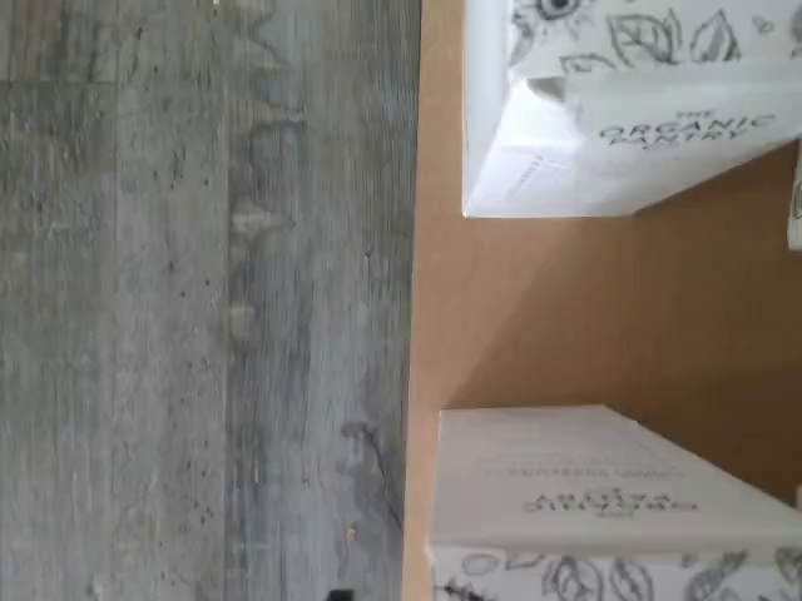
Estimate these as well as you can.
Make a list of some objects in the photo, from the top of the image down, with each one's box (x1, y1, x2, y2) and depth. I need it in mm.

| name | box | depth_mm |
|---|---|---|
| brown cardboard sheet | [404, 0, 802, 601] | 298 |
| white printed box | [462, 0, 802, 217] | 125 |
| white printed box | [427, 407, 802, 601] | 139 |

